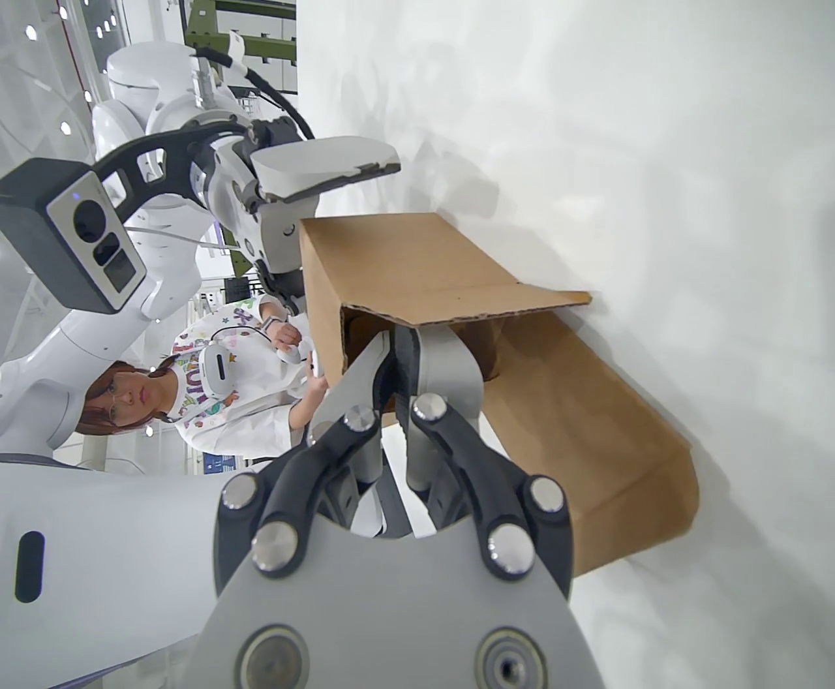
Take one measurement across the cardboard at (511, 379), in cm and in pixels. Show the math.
True size ≈ 18.6 cm
Edges: (306, 220), (692, 519)
Size in the image = √((692 - 306)² + (519 - 220)²) = 488 px
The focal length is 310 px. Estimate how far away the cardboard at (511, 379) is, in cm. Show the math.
Depth = focal length × true size / size in the image = 310 × 18.6 / 488 = 11.8 cm
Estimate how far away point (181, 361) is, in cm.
86.9
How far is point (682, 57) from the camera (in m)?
0.067
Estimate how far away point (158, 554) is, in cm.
34.4
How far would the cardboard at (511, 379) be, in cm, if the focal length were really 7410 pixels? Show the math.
Depth = focal length × true size / size in the image = 7410 × 18.6 / 488 = 282.4 cm
